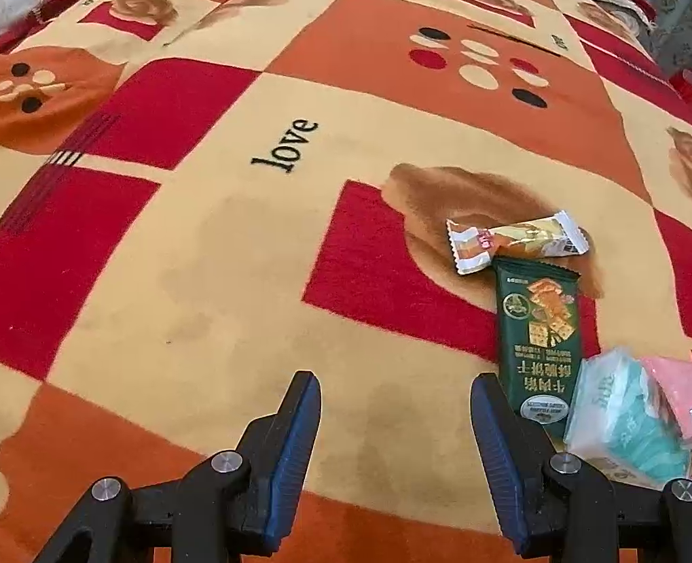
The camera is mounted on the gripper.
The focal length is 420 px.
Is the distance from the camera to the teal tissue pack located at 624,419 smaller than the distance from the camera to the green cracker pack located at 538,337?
Yes.

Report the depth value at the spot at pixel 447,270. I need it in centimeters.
21 centimeters.

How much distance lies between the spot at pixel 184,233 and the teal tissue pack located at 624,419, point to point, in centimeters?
23 centimeters.

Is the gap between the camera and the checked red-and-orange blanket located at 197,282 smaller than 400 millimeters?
Yes.

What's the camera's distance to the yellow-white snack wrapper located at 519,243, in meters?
0.21 meters.

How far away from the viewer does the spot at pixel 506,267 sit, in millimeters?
207 millimeters.

